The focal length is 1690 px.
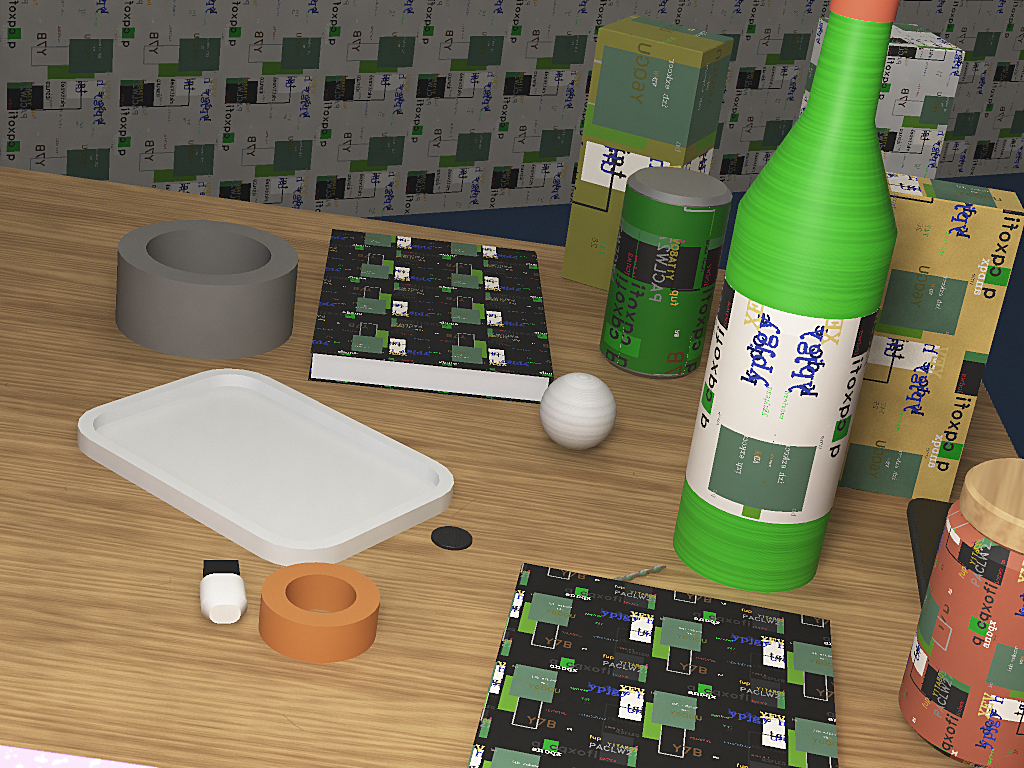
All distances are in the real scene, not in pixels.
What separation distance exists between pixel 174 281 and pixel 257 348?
0.07 meters

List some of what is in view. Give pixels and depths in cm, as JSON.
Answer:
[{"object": "can", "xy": [664, 272], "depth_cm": 103.4}]

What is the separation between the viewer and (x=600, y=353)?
109.5cm

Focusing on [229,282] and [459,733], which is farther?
[229,282]

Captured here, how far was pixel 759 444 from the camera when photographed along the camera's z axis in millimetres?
814

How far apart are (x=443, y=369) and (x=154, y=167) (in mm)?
2866

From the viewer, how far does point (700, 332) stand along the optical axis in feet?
3.49

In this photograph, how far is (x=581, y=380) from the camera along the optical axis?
0.95 metres

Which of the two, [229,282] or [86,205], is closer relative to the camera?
[229,282]

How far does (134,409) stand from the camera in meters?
0.93

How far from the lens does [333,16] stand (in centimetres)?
379.4

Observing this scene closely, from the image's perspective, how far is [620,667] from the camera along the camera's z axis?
29.45 inches

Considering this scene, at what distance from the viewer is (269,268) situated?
102.4 centimetres

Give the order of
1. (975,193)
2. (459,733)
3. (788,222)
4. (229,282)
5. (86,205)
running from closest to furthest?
(459,733)
(788,222)
(975,193)
(229,282)
(86,205)

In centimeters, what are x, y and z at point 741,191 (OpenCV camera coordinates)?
(63.2, -53.0, 464.8)

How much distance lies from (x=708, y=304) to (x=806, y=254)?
0.947ft

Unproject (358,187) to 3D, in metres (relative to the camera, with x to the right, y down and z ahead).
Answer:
(-0.366, -0.468, 4.018)

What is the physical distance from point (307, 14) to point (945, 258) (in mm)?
3034
